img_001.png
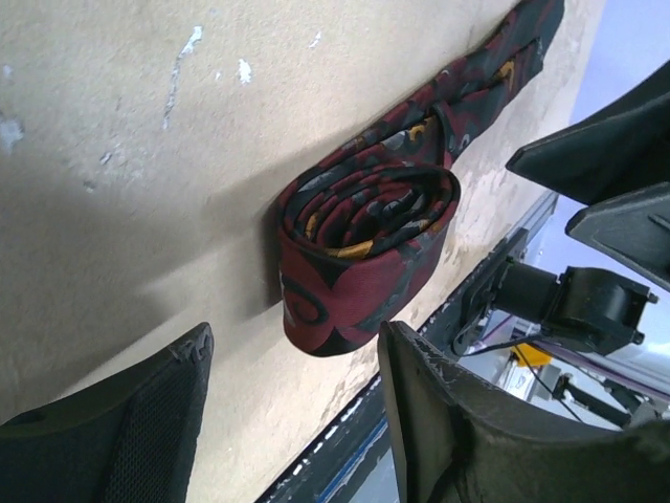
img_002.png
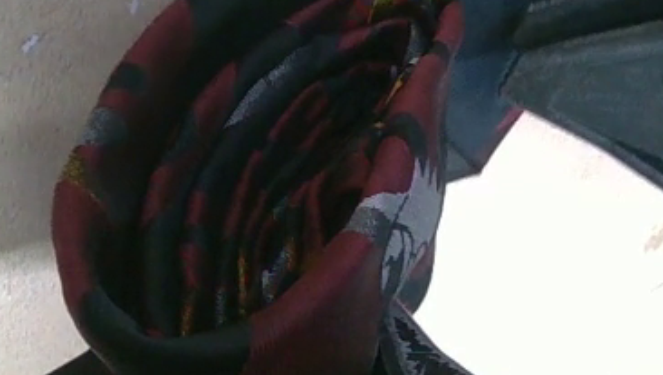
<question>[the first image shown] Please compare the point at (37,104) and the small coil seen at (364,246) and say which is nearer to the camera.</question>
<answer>the point at (37,104)</answer>
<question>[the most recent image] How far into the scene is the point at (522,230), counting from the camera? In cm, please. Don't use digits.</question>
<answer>twenty-five centimetres</answer>
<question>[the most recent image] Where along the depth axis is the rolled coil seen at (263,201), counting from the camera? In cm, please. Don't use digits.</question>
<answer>fifteen centimetres</answer>
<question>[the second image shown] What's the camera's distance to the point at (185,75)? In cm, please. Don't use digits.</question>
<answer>fourteen centimetres</answer>
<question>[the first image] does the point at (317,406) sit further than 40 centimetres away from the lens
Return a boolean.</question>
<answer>false</answer>
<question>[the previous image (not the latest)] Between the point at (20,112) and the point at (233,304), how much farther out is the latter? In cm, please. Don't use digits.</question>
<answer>eight centimetres</answer>
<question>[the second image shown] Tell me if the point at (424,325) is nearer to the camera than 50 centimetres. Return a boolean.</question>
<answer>true</answer>
